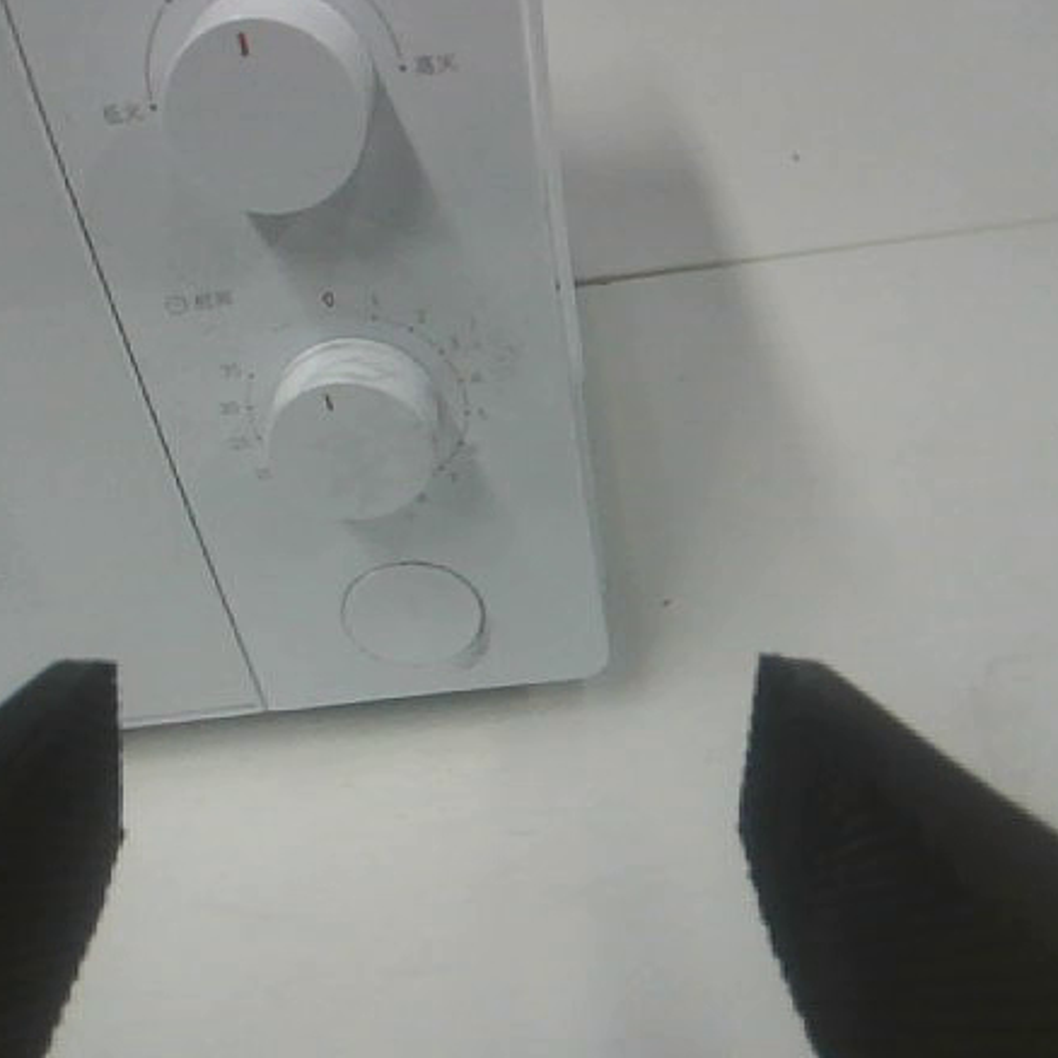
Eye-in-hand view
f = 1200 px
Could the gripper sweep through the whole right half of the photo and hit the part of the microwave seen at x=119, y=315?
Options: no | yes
no
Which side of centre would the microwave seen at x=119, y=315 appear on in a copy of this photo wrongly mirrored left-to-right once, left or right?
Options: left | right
right
